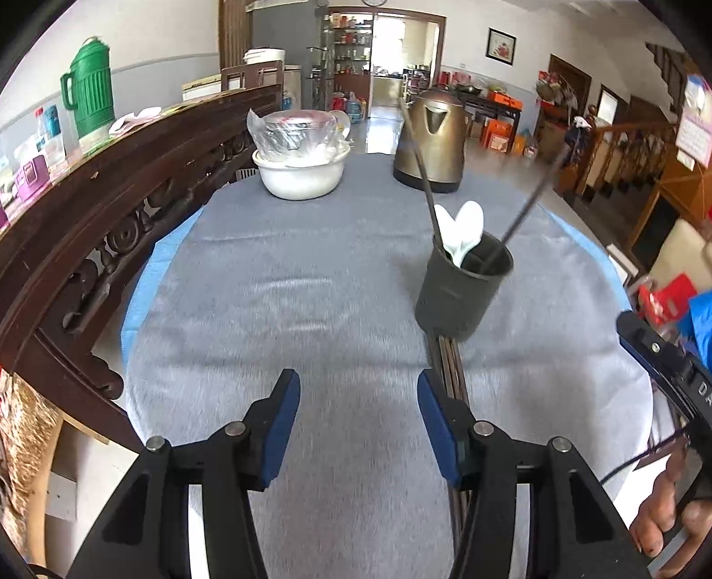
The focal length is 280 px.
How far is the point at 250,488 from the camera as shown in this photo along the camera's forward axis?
0.058 metres

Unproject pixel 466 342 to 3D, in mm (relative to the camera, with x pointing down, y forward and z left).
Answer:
(58, 290, -124)

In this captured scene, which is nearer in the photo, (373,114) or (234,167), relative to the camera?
(234,167)

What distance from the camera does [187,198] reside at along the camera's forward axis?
45.7 centimetres

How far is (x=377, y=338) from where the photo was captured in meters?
0.289

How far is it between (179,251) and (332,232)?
0.247m

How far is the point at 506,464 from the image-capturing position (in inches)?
2.15

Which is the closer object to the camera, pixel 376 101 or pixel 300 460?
pixel 300 460

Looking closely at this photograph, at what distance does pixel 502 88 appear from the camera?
2.909 m

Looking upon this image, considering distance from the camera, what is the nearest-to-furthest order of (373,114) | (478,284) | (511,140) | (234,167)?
(478,284)
(234,167)
(511,140)
(373,114)

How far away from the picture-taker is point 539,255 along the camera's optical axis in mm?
424

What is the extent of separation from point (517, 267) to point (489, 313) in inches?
5.22

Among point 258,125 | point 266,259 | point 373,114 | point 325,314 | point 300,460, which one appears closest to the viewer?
point 300,460

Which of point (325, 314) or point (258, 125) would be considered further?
point (258, 125)

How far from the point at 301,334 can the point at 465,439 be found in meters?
0.236

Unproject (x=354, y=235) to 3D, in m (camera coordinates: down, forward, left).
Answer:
(-0.082, 0.416, 0.002)

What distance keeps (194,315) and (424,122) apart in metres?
0.523

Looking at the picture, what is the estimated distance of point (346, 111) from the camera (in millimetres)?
3433

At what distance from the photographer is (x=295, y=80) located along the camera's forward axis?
1841 mm

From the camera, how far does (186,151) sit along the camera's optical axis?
407mm

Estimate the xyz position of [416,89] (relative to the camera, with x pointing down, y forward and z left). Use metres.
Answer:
(-3.231, 3.548, -0.971)

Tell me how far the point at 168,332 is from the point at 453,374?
1.058ft

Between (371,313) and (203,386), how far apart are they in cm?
19.8
